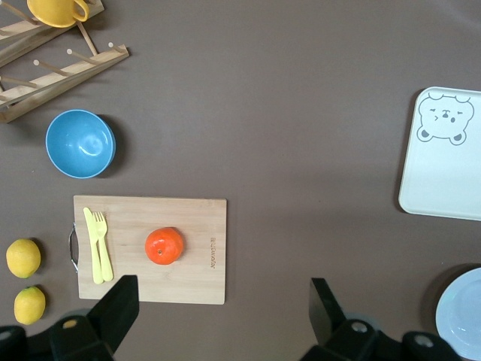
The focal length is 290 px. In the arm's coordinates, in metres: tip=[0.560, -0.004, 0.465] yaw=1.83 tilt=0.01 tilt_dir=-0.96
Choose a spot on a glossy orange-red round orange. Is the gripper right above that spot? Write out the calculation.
Glossy orange-red round orange: pixel (164, 244)
Spot straight below the gripper: (241, 192)
Error right in the image ≈ -0.154 m
Error up in the image ≈ -0.093 m
Image right, in the arm's axes = (cos(yaw), sin(yaw)) = (cos(1.83), sin(1.83)) = (-0.256, 0.967)
Image up, in the arm's axes = (-sin(yaw), cos(yaw)) = (-0.967, -0.256)
Move = error right * image right + error up * image up = -0.154 * (-0.256, 0.967) + (-0.093) * (-0.967, -0.256) = (0.129, -0.125) m
Target = tip + move = (0.560, -0.004) + (0.129, -0.125) = (0.689, -0.129) m
Distance to move = sqrt(0.129^2 + (-0.125)^2) = 0.180 m
Lined up (within 0.02 m)? 0.180 >= 0.02, so no
